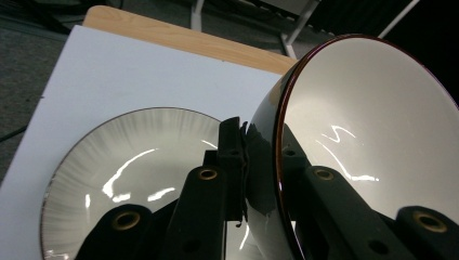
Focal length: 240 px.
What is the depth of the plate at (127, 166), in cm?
19.0
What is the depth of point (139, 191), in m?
0.20
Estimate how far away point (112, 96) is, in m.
0.25
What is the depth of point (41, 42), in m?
1.00
